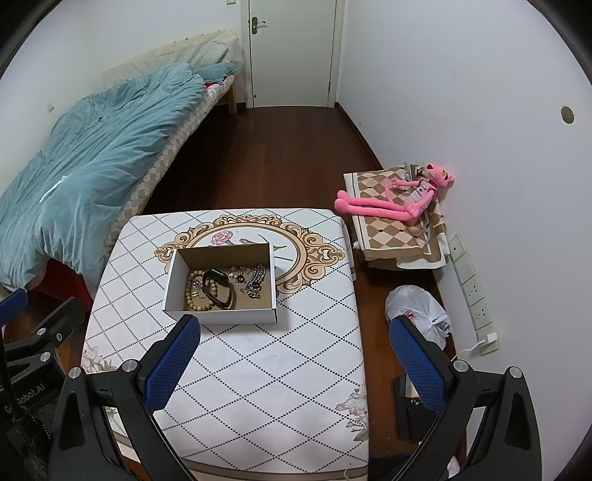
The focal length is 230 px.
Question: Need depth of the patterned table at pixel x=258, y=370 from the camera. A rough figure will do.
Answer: 326 millimeters.

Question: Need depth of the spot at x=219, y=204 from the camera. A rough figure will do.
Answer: 1181 millimeters.

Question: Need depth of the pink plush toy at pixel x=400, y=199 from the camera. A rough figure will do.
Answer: 885 millimeters.

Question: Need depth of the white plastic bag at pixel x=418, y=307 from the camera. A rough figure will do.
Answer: 697 millimeters.

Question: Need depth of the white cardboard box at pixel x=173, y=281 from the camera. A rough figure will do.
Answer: 349 millimeters.

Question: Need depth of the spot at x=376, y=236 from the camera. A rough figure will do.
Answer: 787 millimeters.

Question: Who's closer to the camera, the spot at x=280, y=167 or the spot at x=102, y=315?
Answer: The spot at x=102, y=315.

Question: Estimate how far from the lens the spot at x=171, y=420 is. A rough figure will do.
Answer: 257 millimeters.

